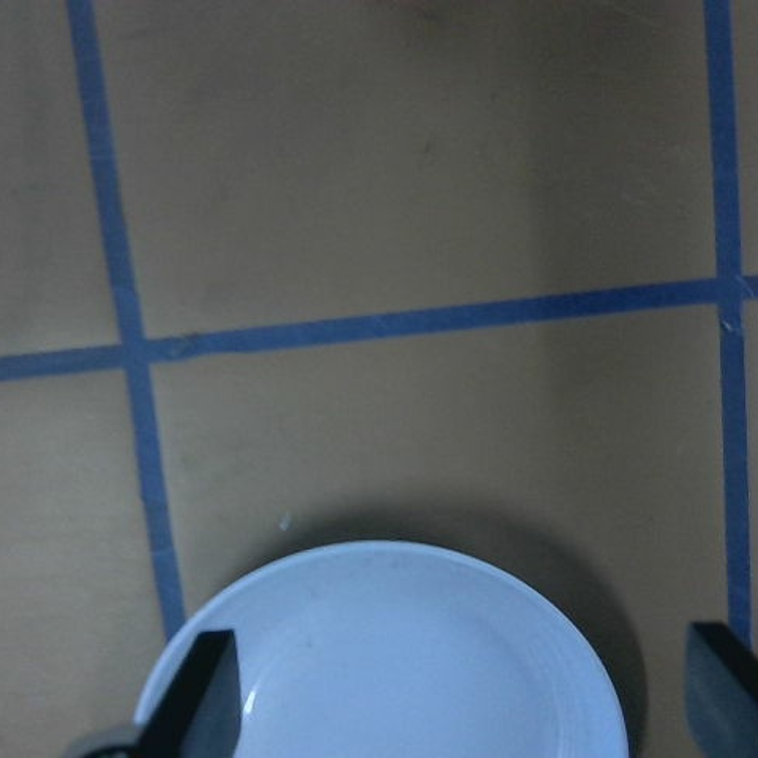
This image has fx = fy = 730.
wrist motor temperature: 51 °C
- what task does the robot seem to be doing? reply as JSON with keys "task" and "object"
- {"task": "picking up or placing", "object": "plate"}
- Distance from the jaw tips to the blue plate at (382, 664) along the approach axis? Answer in centimeters. Don't use digits.
- fourteen centimetres
- what in-plane offset gets the end effector aligned with the blue plate at (382, 664) in the wrist cam view
Answer in centimeters. Don't use digits.
- two centimetres left, eight centimetres down
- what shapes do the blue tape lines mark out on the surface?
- The tape lines mark out a grid of roughly rectangular cells.
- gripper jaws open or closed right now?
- open, wide apart
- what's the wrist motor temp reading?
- 51 °C
